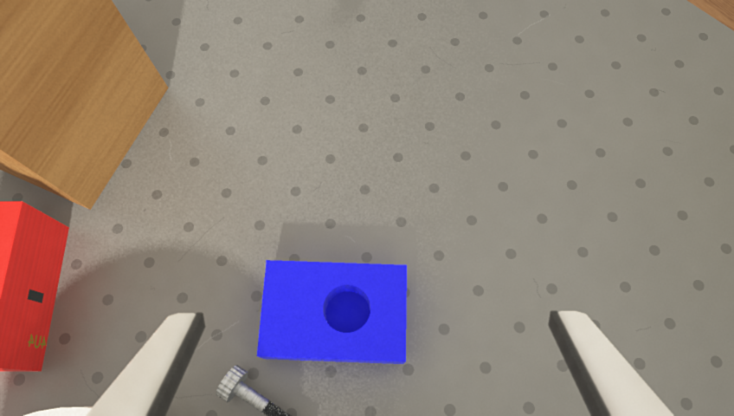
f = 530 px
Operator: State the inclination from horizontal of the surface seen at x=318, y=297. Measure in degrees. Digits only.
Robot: 0
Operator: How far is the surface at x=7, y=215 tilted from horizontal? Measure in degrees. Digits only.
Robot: 0
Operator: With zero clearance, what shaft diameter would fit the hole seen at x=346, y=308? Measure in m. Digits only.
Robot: 0.02
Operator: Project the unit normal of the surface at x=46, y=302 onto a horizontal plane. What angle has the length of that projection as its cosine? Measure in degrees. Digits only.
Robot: 0
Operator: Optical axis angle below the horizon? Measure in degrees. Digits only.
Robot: 71
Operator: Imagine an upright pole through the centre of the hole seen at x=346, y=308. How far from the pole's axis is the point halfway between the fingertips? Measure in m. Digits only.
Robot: 0.02
